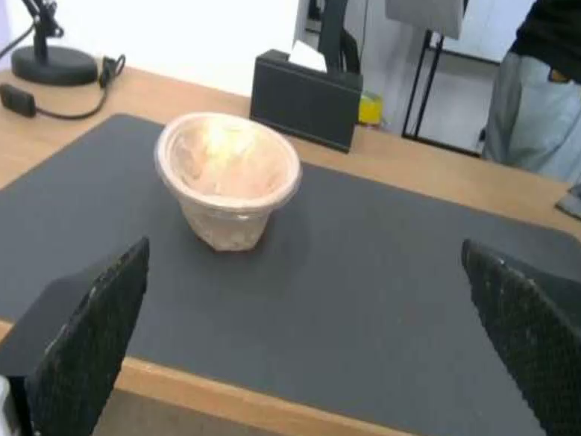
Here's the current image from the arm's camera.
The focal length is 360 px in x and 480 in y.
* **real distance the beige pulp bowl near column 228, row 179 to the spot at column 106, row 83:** 398 mm
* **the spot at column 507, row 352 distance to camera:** 96 mm
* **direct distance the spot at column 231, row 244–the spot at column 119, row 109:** 387 mm
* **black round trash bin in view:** NO
